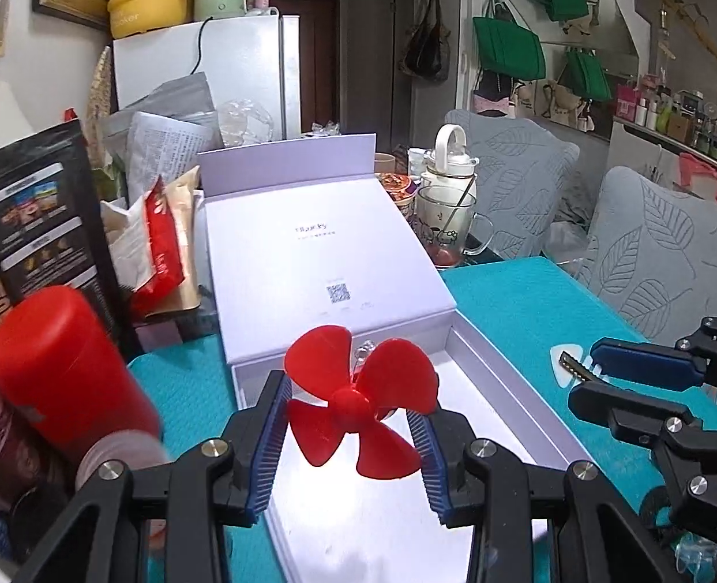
Q1. Depth check: is the red four-blade fan propeller near column 358, row 409 in front of the red canister near column 64, row 360 from the camera's point of view?
A1. Yes

Q2. the depth at the clip near column 563, row 363?
A2. ~13cm

Q3. Distance of the open lilac box near column 468, row 354 from the lens?
A3. ~33cm

Q4. distance camera point column 406, row 312
A4. ~33cm

Q5. Which is closer: point column 210, row 324, point column 540, row 41?
A5. Point column 210, row 324

Q6. Point column 208, row 342 and point column 265, row 366: which is further from the camera?
A6. Point column 208, row 342

